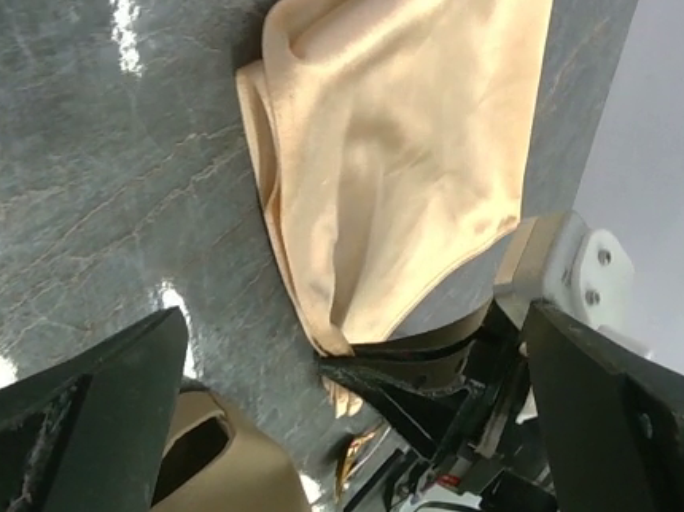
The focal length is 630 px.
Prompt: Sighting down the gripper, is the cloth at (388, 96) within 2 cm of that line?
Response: No

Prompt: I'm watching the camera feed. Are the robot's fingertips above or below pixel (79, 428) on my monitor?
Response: Above

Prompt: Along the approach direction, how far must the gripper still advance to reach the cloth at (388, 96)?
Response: 157 mm

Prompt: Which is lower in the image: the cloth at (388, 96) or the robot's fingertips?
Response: The robot's fingertips

